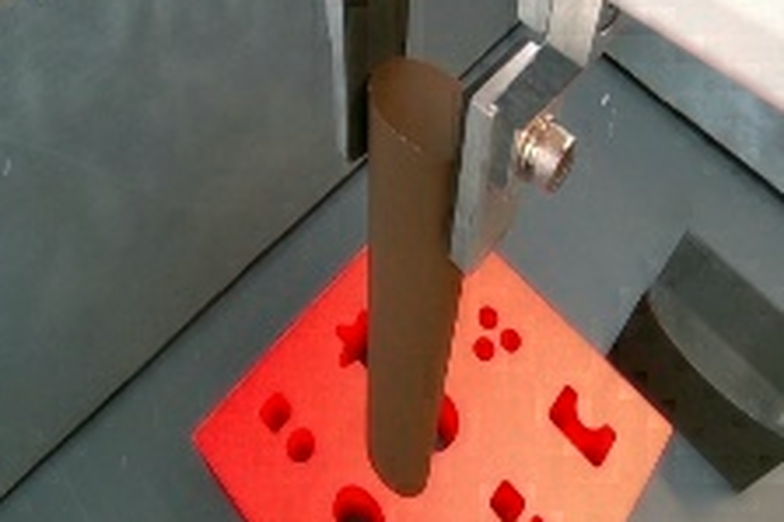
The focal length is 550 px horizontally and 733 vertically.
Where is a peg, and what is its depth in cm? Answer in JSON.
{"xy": [404, 296], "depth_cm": 17.2}
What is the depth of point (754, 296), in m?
0.43
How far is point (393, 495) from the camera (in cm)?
34.3
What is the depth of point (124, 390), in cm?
42.1
